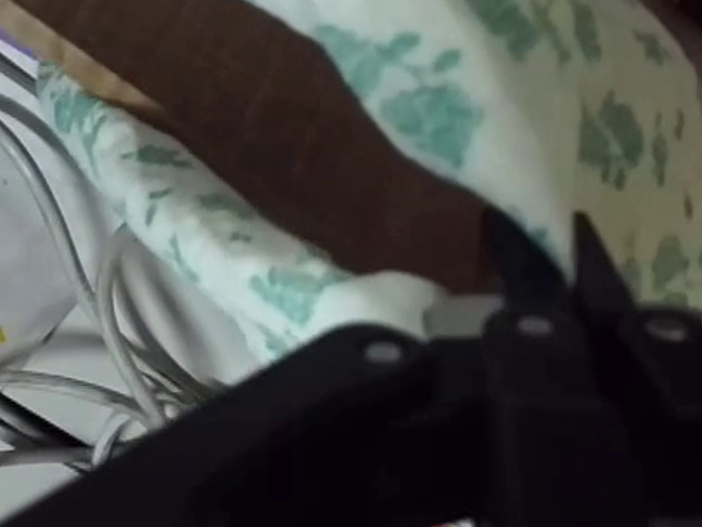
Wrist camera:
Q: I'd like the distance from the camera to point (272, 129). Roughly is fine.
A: approx. 27 cm
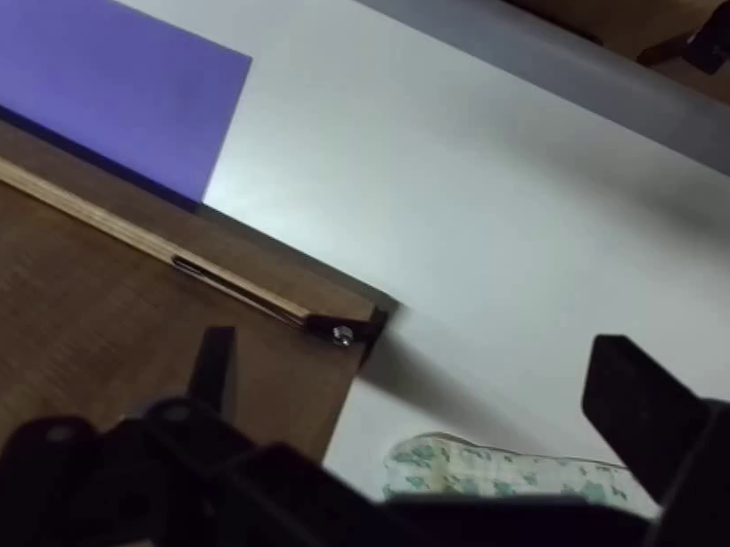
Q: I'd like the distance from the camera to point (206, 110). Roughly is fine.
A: approx. 40 cm
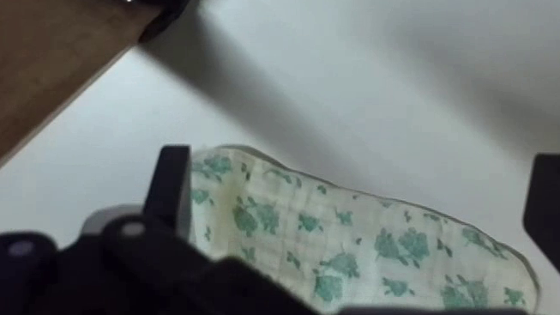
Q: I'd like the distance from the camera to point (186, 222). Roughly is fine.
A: approx. 14 cm
